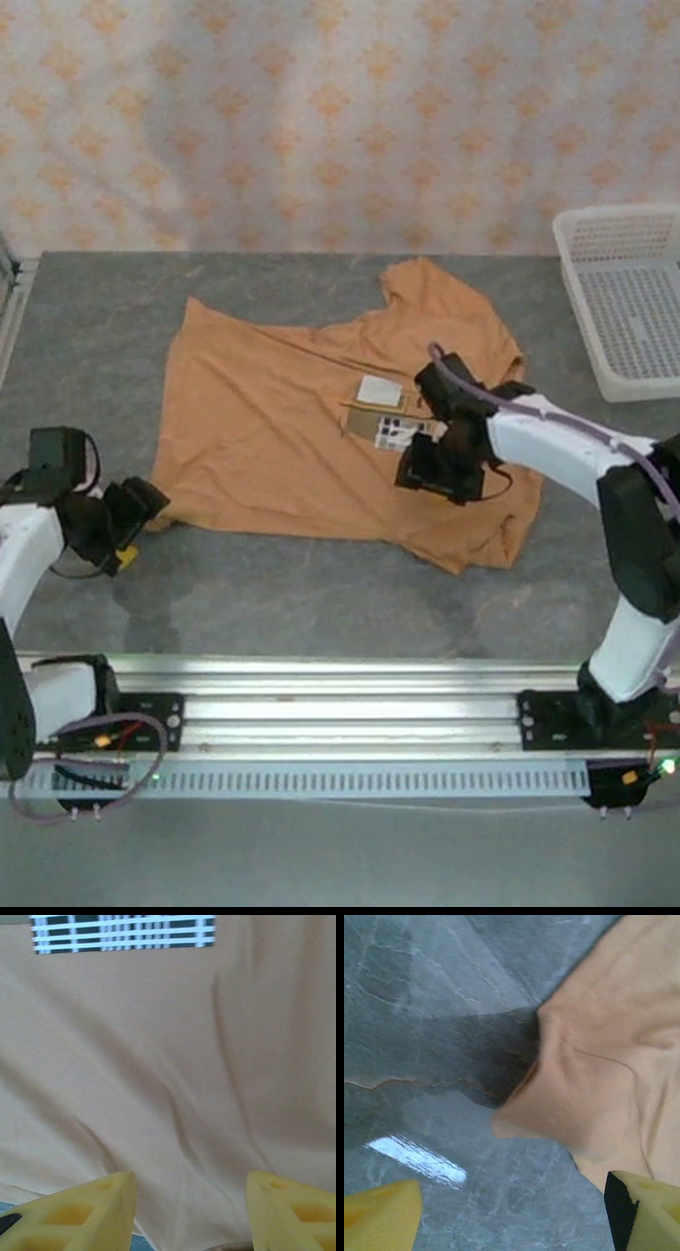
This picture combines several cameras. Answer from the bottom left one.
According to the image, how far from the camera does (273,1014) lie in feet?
0.303

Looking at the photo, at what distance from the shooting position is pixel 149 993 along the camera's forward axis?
0.352ft

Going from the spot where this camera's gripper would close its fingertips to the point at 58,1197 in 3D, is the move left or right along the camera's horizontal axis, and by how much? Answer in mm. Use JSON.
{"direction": "left", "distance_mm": 37}

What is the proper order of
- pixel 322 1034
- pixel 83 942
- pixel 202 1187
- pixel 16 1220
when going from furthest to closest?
1. pixel 202 1187
2. pixel 83 942
3. pixel 322 1034
4. pixel 16 1220

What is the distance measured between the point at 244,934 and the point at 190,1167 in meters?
0.101

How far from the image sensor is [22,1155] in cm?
17.8

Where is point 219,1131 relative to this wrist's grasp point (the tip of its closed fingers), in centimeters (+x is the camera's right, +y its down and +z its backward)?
(1.4, -1.3, -2.4)

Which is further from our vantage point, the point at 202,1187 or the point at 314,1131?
the point at 202,1187

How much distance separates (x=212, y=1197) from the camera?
0.134m

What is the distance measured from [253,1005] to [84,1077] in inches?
3.35

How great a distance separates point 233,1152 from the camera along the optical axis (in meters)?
0.119

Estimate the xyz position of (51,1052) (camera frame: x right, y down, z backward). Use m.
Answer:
(-0.056, -0.015, -0.137)

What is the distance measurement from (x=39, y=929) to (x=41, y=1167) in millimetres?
132

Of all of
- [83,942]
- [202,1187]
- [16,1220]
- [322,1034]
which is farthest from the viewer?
[202,1187]

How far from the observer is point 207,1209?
0.138 meters

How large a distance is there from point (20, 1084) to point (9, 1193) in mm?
96

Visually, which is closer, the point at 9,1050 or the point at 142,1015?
the point at 142,1015

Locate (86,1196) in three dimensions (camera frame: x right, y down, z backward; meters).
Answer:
(-0.021, 0.030, -0.074)

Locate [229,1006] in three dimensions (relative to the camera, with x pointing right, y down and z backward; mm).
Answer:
(22, -28, -97)

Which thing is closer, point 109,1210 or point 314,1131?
point 109,1210

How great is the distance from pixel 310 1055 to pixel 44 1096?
0.129 metres

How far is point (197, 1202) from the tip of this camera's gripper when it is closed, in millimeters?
54

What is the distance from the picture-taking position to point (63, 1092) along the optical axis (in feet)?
0.468

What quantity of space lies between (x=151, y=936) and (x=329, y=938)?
0.195ft

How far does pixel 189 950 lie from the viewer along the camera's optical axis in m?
0.095

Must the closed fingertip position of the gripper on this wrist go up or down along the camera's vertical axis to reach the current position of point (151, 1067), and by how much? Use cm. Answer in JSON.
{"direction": "up", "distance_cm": 4.1}

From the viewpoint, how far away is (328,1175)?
4.16 inches
